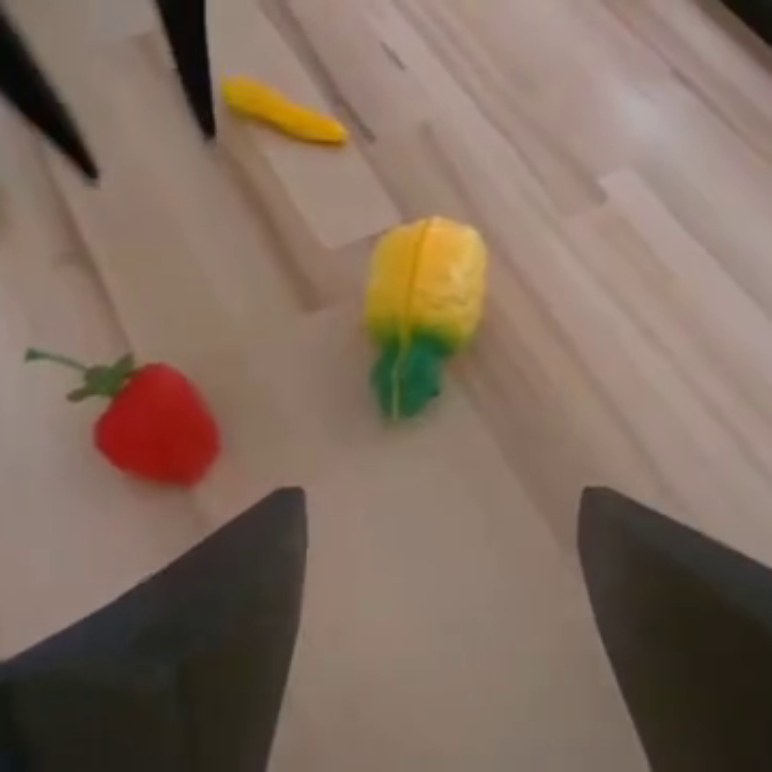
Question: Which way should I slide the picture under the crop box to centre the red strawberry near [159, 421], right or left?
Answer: right

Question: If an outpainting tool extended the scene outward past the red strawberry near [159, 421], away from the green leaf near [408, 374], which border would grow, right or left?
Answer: left

